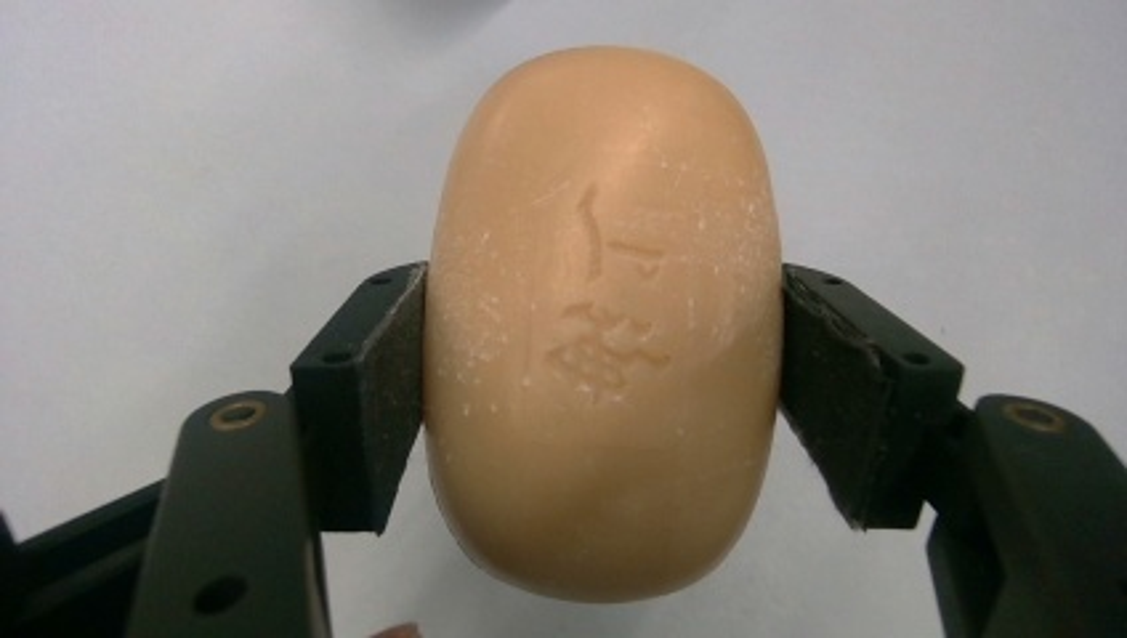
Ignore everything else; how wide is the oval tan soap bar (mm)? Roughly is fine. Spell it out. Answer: Fifty-five millimetres.
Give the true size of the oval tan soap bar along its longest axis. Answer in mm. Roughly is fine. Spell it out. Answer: Eighty-six millimetres.
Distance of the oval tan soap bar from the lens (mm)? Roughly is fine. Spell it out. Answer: Seventy-nine millimetres.
